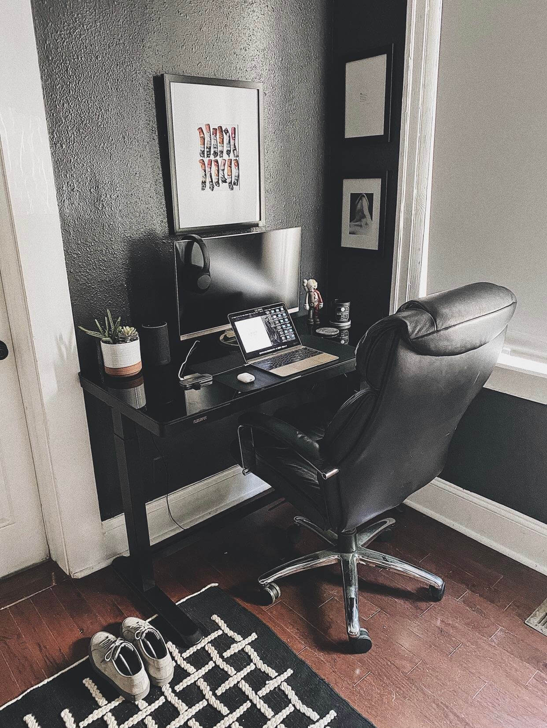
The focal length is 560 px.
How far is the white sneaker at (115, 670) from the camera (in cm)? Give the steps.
Opposite edges: (91, 638), (149, 692)
Actual span parallel to the image plane: about 23.7 cm
Span in the image = sqrt((149 - 91)^2 + (692 - 638)^2) = 79 px
Depth = focal length * actual span / span in the image = 560 * 23.7 / 79 = 168.0 cm
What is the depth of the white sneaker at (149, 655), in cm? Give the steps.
Opposite edges: (129, 617), (170, 682)
Actual span parallel to the image plane: about 23.6 cm
Span in the image = sqrt((170 - 129)^2 + (682 - 617)^2) = 77 px
Depth = focal length * actual span / span in the image = 560 * 23.6 / 77 = 171.6 cm
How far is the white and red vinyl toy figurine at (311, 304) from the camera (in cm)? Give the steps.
Opposite edges: (312, 278), (315, 325)
Actual span parallel to the image plane: about 20.1 cm
Span in the image = sqrt((315 - 312)^2 + (325 - 278)^2) = 47 px
Depth = focal length * actual span / span in the image = 560 * 20.1 / 47 = 239.5 cm
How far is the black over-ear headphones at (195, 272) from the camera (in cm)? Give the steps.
Opposite edges: (196, 234), (198, 292)
Actual span parallel to the image plane: about 20.5 cm
Span in the image = sqrt((198 - 196)^2 + (292 - 234)^2) = 58 px
Depth = focal length * actual span / span in the image = 560 * 20.5 / 58 = 197.9 cm
